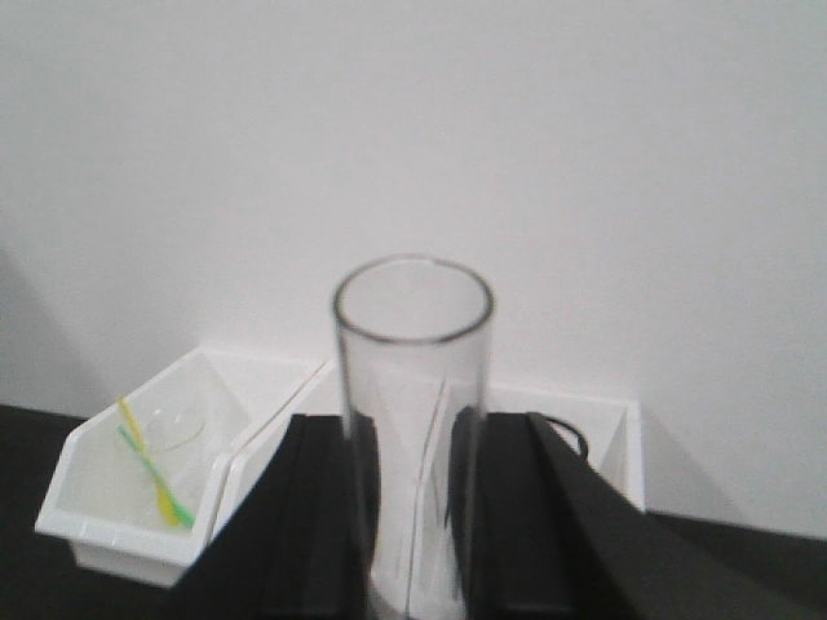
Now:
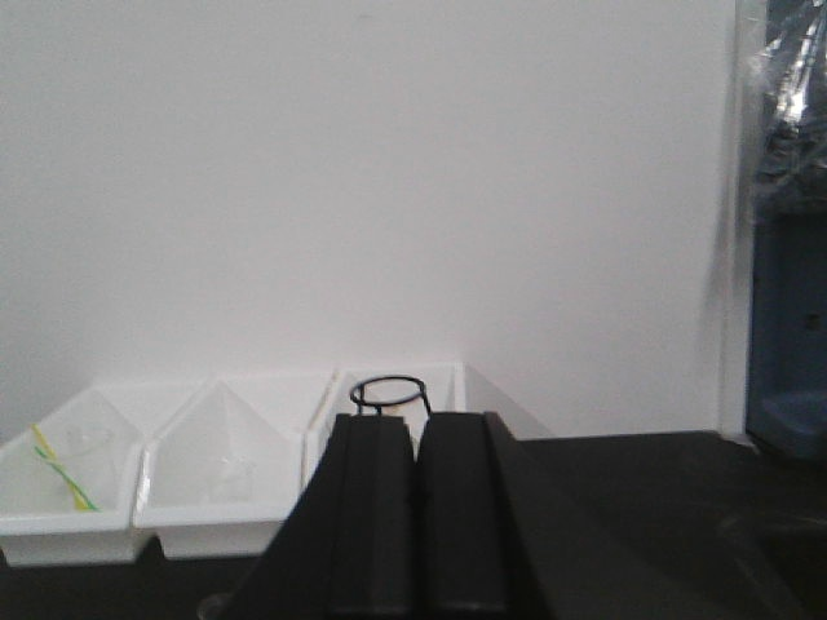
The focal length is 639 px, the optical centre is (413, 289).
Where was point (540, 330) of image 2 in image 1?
[759, 382]
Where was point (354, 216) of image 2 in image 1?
[522, 197]
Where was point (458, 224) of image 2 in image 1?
[665, 224]
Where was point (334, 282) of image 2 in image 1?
[483, 277]
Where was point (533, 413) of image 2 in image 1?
[724, 485]
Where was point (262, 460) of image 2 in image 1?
hidden
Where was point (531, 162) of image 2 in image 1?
[797, 148]
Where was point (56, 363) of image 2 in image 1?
[163, 320]
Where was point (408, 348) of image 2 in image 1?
[567, 373]
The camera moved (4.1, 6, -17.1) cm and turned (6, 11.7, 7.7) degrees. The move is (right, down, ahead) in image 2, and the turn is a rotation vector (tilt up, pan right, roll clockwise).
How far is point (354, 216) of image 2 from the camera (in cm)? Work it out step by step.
In image 1: (522, 197)
Lens distortion: small
Corrected for the turn = (522, 197) rotated by (-6, -11.7, -7.7) degrees = (382, 260)
Shift in y = 260 - 216 = 44 px
Pixels from centre = 260 - 289 = -29 px
Depth = (focal length · move down - pixels from centre · move ahead) / shift = (639 · 6 - (-29) · (-17.1)) / 44 = (3834 - 495.9) / 44 = 3338.1 / 44 = 75.9 cm
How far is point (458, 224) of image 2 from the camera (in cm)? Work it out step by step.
In image 1: (665, 224)
Lens distortion: small
Corrected for the turn = (665, 224) rotated by (-6, -11.7, -7.7) degrees = (517, 270)
Shift in x = 517 - 458 = 59 px
Pixels from centre = 517 - 413 = 104 px
Depth = (focal length · move right - pixels from centre · move ahead) / shift = (639 · 4.1 - 104 · (-17.1)) / 59 = (2619.9 - (-1778.4)) / 59 = 4398.3 / 59 = 74.5 cm
